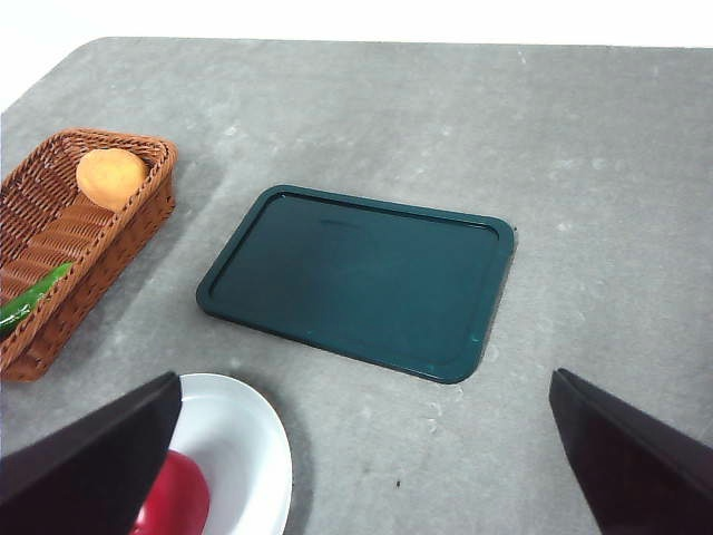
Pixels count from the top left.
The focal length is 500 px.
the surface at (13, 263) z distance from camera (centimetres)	55
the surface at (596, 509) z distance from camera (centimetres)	10
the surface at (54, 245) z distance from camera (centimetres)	55
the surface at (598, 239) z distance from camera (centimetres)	42
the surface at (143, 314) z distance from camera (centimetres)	47
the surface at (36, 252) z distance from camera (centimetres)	55
